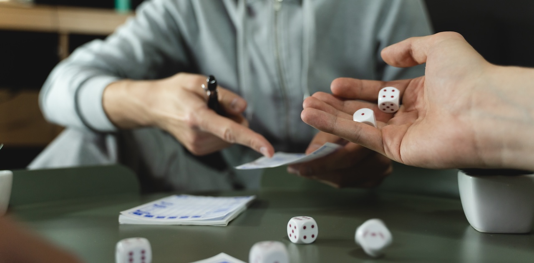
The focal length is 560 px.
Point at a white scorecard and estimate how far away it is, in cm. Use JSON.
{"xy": [289, 158], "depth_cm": 68.4}
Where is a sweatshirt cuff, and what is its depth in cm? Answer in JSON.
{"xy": [94, 103], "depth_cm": 85.5}
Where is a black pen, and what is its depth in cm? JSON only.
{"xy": [213, 96], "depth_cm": 70.9}
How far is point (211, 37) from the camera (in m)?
0.987
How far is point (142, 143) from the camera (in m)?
0.926
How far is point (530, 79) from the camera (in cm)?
49.0
